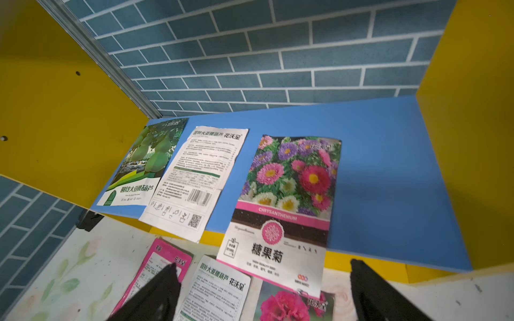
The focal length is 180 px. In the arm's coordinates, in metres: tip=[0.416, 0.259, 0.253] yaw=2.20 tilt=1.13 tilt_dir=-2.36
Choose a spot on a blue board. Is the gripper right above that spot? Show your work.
Blue board: at (395, 221)
Where the gripper would land: (290, 288)
Offset right in the image ~ 0.107 m
Offset up in the image ~ 0.050 m
Image right, in the arm's axes = (cos(yaw), sin(yaw)) = (cos(2.20), sin(2.20)) = (-0.589, 0.808)
Image up, in the arm's axes = (-sin(yaw), cos(yaw)) = (-0.808, -0.589)
Move = offset right * image right + offset up * image up = 0.107 * (-0.589, 0.808) + 0.050 * (-0.808, -0.589) = (-0.103, 0.057) m
New position = tip + move = (0.416, 0.259) + (-0.103, 0.057) = (0.313, 0.316) m
Length of the move = sqrt((-0.103)**2 + 0.057**2) = 0.118 m
Lined up (within 0.02 m)? 0.118 >= 0.02, so no
